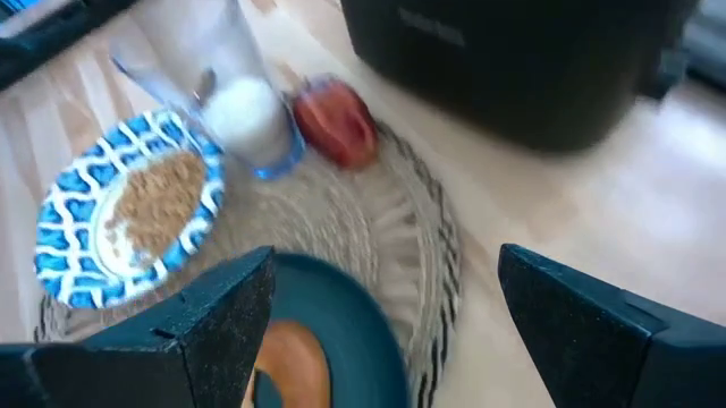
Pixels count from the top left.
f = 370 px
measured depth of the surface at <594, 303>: 6.9 centimetres
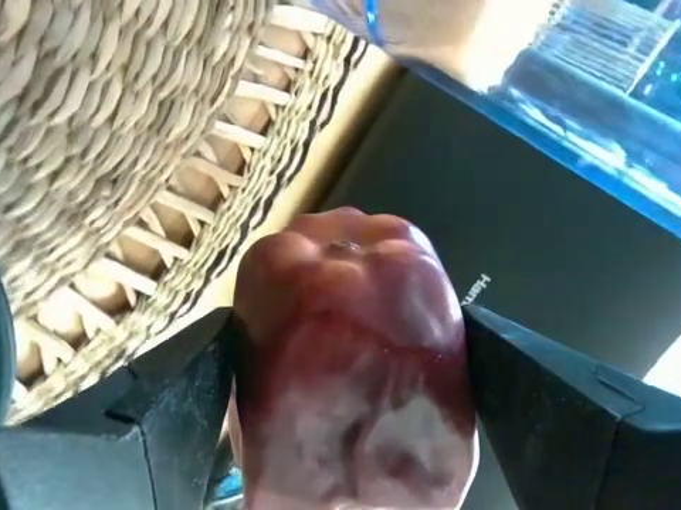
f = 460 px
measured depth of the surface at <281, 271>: 9.3 centimetres
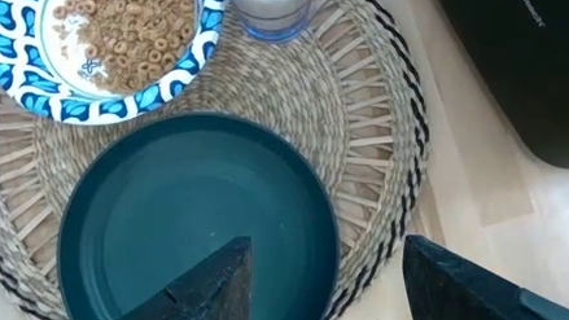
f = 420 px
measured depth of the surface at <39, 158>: 34.7 centimetres
